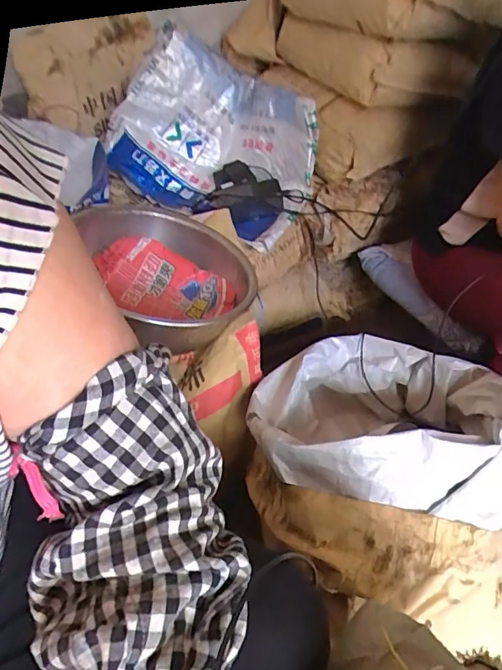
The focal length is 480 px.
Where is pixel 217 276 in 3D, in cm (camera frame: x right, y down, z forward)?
(-5.8, -10.0, 83.0)

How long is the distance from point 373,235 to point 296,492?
64.3 cm

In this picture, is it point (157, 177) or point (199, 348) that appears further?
point (157, 177)

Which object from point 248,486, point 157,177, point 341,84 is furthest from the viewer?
point 157,177

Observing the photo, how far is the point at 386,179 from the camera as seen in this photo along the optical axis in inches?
39.56

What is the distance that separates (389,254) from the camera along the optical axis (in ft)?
3.325

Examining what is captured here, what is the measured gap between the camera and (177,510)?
30.1 cm

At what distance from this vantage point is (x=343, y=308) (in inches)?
44.65

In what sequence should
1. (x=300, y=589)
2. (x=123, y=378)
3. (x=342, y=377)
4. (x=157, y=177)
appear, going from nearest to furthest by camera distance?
(x=123, y=378) → (x=300, y=589) → (x=342, y=377) → (x=157, y=177)

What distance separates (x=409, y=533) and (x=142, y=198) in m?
0.797

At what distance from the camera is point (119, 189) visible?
1.003 metres

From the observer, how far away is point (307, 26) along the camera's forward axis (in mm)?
957

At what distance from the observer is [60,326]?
245mm

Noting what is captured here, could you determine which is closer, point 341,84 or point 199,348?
point 199,348

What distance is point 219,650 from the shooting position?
265 millimetres

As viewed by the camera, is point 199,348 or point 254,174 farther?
point 254,174

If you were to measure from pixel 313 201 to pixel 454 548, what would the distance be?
657 millimetres

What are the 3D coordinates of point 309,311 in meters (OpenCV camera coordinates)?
(0.127, -0.050, 1.049)

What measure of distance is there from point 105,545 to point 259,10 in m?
1.100

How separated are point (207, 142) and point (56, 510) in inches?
36.16

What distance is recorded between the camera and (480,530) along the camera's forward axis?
561 mm

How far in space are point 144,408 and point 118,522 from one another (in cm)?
6.8

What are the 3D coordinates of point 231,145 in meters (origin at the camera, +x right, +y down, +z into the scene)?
(-0.044, -0.431, 1.093)
